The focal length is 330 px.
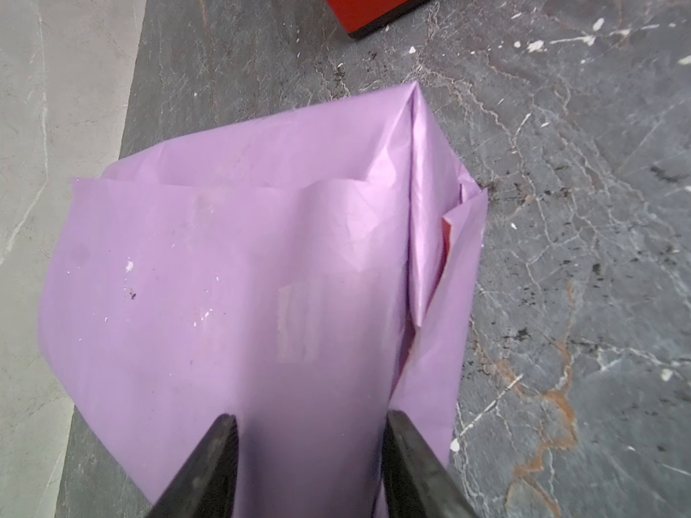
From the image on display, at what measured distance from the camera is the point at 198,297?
0.116 metres

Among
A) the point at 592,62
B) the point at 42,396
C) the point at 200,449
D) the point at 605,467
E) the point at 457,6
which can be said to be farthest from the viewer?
the point at 42,396

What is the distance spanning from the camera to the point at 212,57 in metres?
0.306

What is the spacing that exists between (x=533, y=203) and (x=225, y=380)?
0.128 m

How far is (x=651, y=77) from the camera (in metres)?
0.126

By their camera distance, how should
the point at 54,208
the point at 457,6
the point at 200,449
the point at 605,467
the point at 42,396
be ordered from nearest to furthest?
the point at 200,449, the point at 605,467, the point at 457,6, the point at 42,396, the point at 54,208

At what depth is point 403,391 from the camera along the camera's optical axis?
0.278 feet

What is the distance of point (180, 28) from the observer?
363mm

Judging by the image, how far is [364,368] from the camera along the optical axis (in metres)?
0.078

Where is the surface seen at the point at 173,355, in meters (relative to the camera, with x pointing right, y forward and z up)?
(-0.064, 0.117, -0.033)

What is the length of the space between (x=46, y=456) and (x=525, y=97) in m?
0.486

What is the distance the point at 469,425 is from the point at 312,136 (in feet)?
0.375

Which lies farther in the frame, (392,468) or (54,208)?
(54,208)

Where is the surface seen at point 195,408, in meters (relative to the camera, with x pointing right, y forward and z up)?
(-0.050, 0.106, -0.046)

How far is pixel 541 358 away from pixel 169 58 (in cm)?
44.2

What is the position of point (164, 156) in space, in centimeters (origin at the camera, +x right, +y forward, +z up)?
(-8.9, 15.3, 4.7)

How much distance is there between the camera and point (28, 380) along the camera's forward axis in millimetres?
311

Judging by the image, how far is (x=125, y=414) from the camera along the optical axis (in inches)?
4.90

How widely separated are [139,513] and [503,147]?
0.310 metres

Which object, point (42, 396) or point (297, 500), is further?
point (42, 396)

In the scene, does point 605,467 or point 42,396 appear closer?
point 605,467

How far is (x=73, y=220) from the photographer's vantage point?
0.586 ft

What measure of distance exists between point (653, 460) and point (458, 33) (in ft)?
0.573
